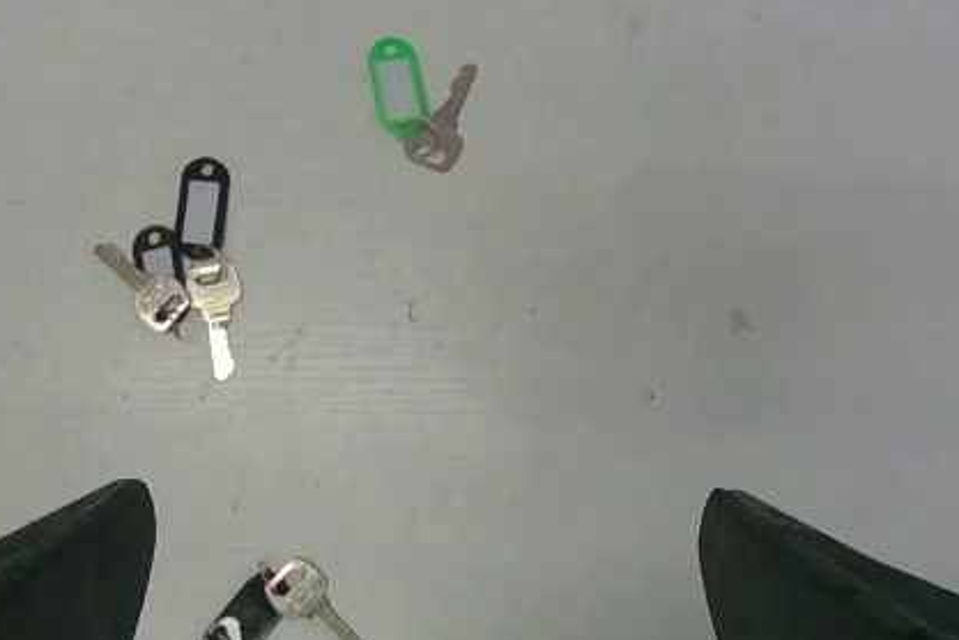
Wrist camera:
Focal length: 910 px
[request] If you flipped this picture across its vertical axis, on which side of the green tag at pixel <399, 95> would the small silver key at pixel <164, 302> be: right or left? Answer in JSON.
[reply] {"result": "right"}
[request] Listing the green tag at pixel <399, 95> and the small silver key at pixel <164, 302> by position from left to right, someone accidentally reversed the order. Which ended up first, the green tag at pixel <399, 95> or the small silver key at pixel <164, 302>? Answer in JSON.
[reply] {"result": "the green tag"}
